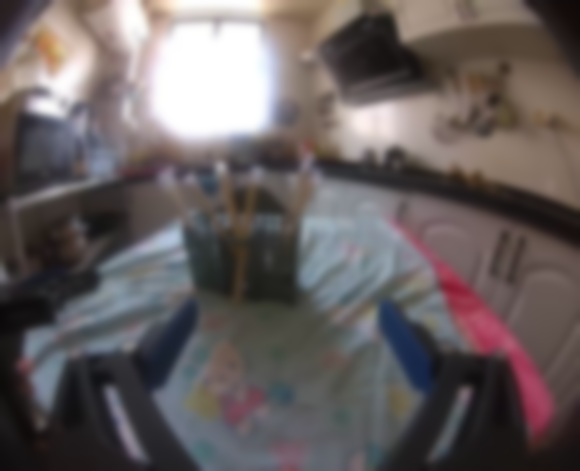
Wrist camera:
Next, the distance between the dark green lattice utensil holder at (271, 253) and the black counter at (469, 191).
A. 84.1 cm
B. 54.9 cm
B. 54.9 cm
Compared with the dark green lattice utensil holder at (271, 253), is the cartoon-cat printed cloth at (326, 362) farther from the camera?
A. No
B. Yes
A. No
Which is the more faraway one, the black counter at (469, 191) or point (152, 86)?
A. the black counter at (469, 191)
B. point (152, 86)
B. point (152, 86)
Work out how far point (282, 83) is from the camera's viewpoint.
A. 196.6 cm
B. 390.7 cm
A. 196.6 cm
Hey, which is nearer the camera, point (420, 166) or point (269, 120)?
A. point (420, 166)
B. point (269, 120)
A. point (420, 166)
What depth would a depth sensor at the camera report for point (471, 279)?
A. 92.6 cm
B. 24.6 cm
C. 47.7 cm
C. 47.7 cm
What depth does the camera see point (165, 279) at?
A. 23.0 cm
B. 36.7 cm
B. 36.7 cm
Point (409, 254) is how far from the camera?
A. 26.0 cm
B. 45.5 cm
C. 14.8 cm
B. 45.5 cm
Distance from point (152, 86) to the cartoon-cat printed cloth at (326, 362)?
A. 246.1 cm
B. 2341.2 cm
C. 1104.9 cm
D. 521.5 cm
A. 246.1 cm
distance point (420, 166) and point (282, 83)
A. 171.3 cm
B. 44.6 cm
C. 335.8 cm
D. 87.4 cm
A. 171.3 cm
